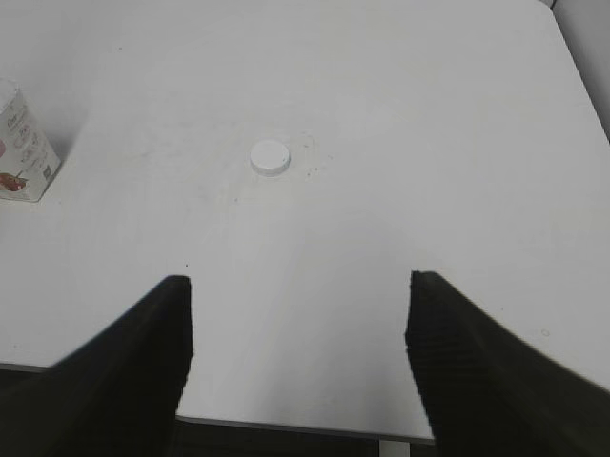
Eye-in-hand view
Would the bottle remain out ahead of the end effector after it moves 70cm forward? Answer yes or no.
No
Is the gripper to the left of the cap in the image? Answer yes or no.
No
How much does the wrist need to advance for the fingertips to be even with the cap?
About 34.1cm
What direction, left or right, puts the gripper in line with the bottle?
Left
